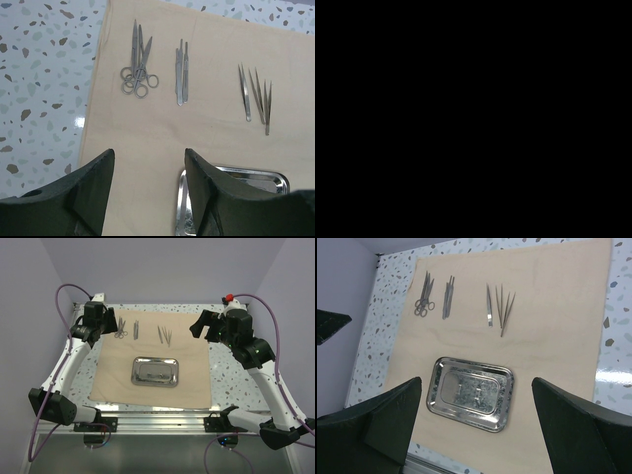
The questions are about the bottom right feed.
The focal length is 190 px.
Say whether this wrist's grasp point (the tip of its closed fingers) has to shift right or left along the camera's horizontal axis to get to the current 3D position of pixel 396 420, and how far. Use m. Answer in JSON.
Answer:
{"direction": "left", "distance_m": 0.043}

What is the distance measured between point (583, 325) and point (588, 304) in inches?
1.95

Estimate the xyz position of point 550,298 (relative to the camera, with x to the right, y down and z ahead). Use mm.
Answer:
(180, -152, 480)

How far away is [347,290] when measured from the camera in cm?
74.8

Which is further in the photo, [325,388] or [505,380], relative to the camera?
[325,388]

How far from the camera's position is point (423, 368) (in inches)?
23.65

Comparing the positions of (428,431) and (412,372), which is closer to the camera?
(428,431)

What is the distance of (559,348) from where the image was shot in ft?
1.480

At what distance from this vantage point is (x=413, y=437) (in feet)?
1.868

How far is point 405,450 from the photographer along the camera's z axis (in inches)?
4.67

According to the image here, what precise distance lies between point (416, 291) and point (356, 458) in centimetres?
69.0

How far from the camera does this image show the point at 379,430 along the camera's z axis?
87 mm

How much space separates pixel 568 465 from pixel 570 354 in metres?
0.390

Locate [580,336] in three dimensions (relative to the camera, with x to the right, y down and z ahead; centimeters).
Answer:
(23.3, -5.2, 43.7)

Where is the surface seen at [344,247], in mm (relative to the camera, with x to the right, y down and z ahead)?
(-510, -424, 731)

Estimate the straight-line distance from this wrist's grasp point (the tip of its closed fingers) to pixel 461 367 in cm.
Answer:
40.0

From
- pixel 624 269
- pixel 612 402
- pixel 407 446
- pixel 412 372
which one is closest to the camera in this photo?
pixel 407 446

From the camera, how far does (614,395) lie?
15.44 inches

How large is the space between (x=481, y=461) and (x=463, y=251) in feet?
2.055

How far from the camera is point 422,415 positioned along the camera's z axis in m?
0.571

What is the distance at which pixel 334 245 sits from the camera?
701 mm

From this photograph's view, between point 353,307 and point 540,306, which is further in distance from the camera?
point 353,307

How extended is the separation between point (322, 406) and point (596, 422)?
2.948 feet

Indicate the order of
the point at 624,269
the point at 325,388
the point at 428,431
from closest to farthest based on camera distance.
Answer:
the point at 624,269 < the point at 428,431 < the point at 325,388

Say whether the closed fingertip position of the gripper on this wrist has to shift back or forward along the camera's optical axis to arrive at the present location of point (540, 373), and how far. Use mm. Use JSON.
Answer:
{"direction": "forward", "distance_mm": 309}

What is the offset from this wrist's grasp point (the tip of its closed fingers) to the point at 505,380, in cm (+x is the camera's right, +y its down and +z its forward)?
(6.9, 3.6, 33.9)

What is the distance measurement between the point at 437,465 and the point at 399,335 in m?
0.434
